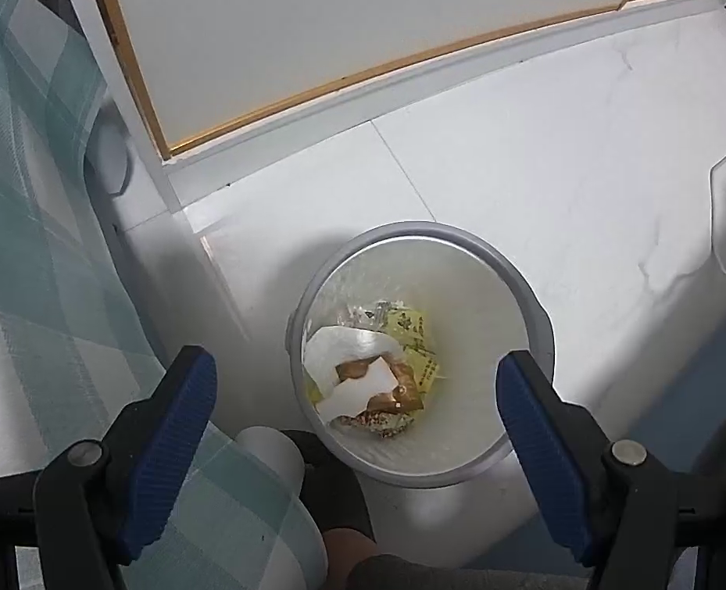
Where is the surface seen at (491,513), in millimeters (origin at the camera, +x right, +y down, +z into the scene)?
(159, 276, 543)

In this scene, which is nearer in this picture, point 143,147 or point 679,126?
point 143,147

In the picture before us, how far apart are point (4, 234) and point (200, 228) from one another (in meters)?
0.416

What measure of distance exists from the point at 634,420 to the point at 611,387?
6.6 centimetres

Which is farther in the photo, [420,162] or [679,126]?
[679,126]

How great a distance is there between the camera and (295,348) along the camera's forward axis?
333mm

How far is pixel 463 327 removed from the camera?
1.530 ft

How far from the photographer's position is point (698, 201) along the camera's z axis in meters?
0.706

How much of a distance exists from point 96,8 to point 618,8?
2.620ft

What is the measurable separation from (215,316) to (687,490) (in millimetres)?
530

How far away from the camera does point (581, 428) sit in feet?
0.279

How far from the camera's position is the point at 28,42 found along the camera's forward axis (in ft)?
0.823

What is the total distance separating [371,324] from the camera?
1.725 ft

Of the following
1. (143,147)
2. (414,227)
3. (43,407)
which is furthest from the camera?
(143,147)

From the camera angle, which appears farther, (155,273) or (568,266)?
(568,266)

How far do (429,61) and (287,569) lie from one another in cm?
54.2

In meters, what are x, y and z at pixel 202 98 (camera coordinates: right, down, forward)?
(-0.150, -0.181, 0.406)

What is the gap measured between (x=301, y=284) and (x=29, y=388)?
17.66 inches

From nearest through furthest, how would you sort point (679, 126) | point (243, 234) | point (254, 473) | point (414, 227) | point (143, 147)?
point (254, 473) < point (414, 227) < point (143, 147) < point (243, 234) < point (679, 126)

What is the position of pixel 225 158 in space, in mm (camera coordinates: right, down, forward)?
(-156, -152, 513)

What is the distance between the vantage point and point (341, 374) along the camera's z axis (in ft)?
1.639

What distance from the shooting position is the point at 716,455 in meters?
0.371

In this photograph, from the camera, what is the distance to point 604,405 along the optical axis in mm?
591
